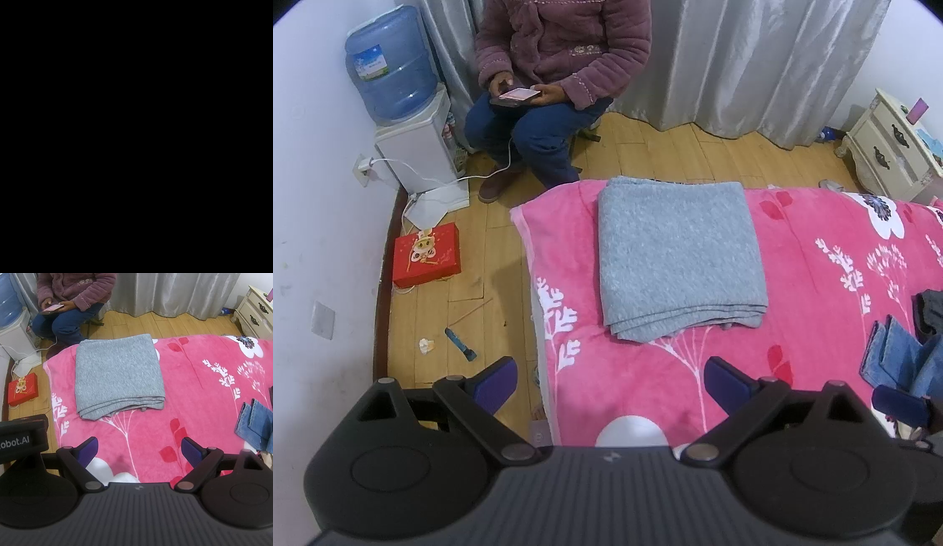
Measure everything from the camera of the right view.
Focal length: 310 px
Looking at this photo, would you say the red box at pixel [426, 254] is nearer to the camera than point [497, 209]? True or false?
True
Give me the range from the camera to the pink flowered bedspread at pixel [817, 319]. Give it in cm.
45.8
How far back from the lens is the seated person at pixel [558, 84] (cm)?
66.8
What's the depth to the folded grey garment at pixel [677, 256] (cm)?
42.7
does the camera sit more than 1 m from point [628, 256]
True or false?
False
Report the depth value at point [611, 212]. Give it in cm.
43.7
